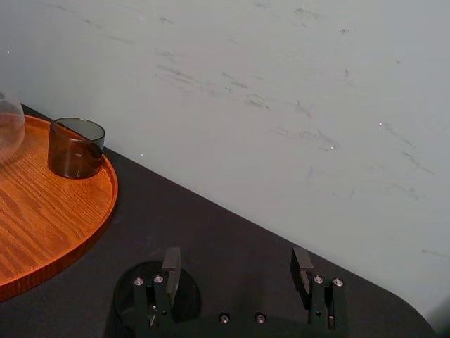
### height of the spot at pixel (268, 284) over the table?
It's 0.0 cm up.

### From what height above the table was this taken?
It's 23.5 cm up.

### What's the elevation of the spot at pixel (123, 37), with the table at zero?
It's 17.6 cm up.

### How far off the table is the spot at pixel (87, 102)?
It's 5.5 cm up.

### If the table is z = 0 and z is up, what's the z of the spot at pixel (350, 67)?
It's 24.8 cm up.

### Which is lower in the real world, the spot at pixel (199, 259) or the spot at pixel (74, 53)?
The spot at pixel (199, 259) is lower.

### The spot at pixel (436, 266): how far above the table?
It's 6.3 cm up.

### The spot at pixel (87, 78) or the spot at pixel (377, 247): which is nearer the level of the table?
The spot at pixel (377, 247) is lower.

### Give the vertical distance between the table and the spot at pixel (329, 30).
It's 27.6 cm up.

